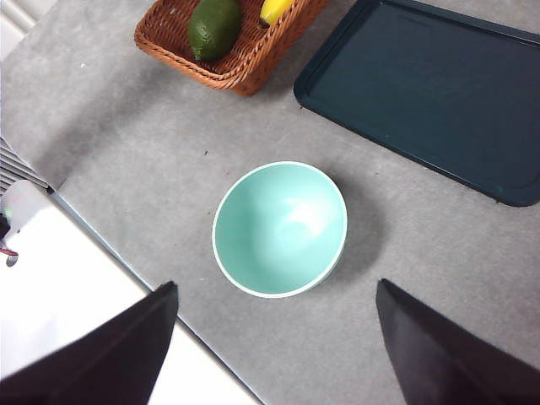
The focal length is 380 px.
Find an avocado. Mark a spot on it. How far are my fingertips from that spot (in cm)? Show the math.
Where the fingertips would meet: at (279, 292), depth ≈ 12.3 cm
Avocado: at (213, 28), depth ≈ 43.9 cm
Forward = object depth − fingertip depth = 43.9 − 12.3 = 31.6 cm
Right of the fingertips ≈ -7.4 cm
Down from the fingertips ≈ -22.9 cm
Straight-line distance = √(forward² + right² + down²) = √(31.6² + (-7.4)² + (-22.9)²) = 39.7 cm
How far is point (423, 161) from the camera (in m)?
0.349
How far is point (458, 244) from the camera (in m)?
0.319
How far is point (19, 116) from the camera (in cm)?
59.2
